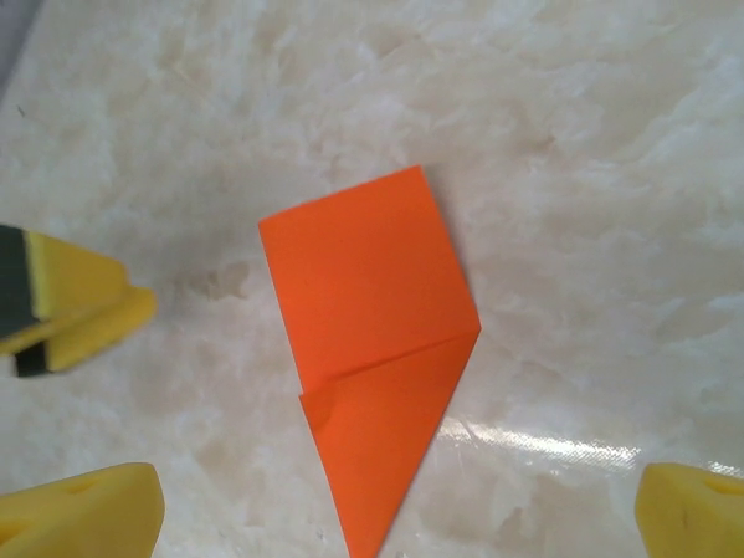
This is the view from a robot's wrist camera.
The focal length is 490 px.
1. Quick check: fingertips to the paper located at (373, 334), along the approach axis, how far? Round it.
about 14 cm
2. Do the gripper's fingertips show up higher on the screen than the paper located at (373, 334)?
no
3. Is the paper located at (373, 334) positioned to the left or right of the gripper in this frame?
left
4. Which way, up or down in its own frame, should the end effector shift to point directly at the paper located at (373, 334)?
down
